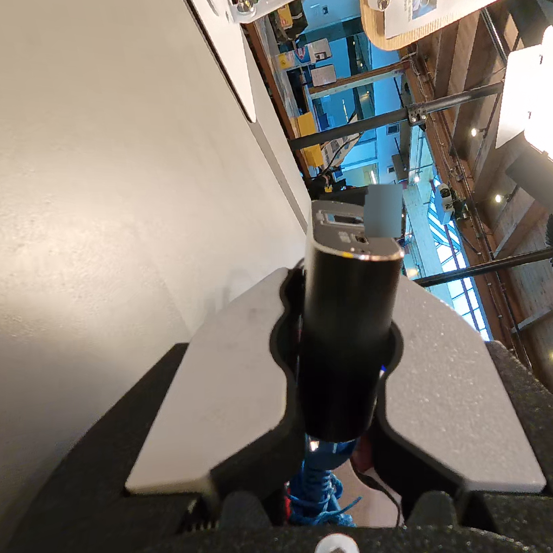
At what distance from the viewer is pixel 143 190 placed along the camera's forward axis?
160 mm

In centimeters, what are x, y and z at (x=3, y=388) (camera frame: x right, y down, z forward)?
(-5.3, 2.3, 8.5)

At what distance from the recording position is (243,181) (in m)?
0.314

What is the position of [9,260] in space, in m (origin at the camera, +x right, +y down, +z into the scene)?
(-0.057, -0.003, 0.096)

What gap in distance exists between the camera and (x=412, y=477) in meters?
0.064

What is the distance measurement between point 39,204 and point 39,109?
30 mm

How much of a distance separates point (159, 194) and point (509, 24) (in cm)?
572.8

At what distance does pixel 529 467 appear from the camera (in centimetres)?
5.5

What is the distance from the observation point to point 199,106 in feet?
0.846

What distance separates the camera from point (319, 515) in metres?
0.151

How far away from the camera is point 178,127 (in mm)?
212

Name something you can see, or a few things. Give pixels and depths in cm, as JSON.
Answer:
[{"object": "switch", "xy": [345, 345], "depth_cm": 8.6}]

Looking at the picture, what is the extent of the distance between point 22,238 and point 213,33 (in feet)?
0.970

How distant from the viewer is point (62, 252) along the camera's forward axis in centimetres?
11.2
